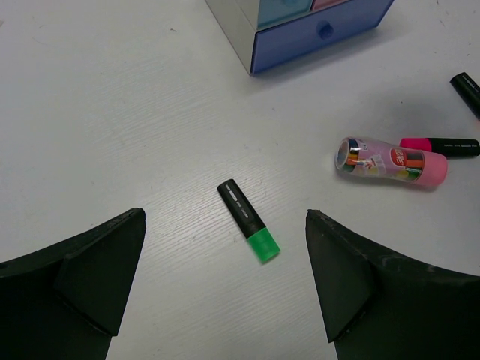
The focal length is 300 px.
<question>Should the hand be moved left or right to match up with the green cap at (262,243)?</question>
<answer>Right.</answer>
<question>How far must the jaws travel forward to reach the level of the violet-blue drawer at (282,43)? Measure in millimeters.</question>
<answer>311 millimeters.</answer>
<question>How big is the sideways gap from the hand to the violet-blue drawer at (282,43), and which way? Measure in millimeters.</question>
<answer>Right: 67 millimeters.</answer>
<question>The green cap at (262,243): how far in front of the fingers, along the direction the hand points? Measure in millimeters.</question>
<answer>79 millimeters.</answer>
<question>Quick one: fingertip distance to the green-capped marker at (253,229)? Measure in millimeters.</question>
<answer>198 millimeters.</answer>
